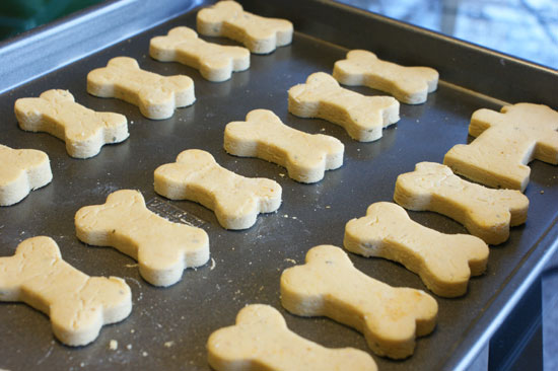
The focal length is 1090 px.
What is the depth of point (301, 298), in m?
0.530
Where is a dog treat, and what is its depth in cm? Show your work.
Position in the image: (358, 302)
Edges: (285, 270), (429, 332)
Size in pixels = √((429 - 285)² + (332 - 270)²) = 157 px
Physical size ≈ 7.6 cm
Depth = focal length × physical size / size in pixels = 1090 × 7.6 / 157 = 52.8 cm
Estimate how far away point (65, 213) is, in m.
0.596
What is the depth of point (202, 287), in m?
0.550
